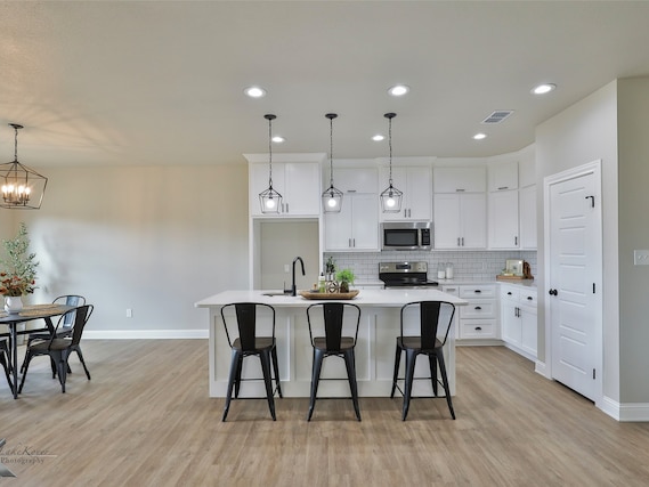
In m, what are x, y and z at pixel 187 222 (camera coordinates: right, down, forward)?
(-2.23, -0.34, 6.05)

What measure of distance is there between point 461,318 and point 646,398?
8.09 feet

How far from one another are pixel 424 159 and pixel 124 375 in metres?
4.94

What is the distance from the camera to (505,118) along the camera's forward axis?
391 cm

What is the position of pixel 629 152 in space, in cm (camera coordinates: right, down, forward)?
(249, -75, 300)

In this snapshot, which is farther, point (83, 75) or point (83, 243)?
point (83, 243)

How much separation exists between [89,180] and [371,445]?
234 inches

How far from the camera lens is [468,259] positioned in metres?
5.97

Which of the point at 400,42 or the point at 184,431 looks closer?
the point at 400,42

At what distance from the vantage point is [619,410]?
2.98m

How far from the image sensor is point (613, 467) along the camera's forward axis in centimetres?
238

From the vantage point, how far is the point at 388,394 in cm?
351

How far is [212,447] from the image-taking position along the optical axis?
106 inches

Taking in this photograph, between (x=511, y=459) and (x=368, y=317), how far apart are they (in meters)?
1.51

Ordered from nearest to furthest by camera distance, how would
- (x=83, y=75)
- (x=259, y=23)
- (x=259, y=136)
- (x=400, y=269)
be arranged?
(x=259, y=23)
(x=83, y=75)
(x=259, y=136)
(x=400, y=269)

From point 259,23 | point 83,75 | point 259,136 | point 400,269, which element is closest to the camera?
point 259,23

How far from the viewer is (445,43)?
2.45 meters

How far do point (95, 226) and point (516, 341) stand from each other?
6622mm

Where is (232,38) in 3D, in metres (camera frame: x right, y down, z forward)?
(-0.59, -1.32, 2.39)

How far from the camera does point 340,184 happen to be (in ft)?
19.0

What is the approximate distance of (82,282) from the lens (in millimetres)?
6052

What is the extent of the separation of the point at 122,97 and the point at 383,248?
3.90 m

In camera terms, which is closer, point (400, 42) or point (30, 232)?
point (400, 42)
